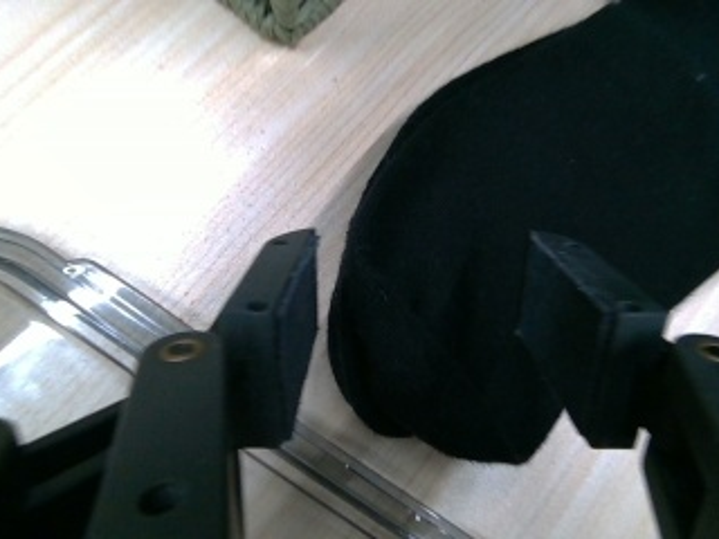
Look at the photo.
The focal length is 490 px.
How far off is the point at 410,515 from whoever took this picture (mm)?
Somewhere near 117 mm.

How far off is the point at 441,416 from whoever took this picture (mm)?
Somewhere near 109 mm.

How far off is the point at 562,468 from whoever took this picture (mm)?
Somewhere near 122 mm.

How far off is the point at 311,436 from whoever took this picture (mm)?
Somewhere near 119 mm.

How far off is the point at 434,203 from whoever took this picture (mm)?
Somewhere near 119 mm.

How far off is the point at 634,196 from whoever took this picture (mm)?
Somewhere near 134 mm.

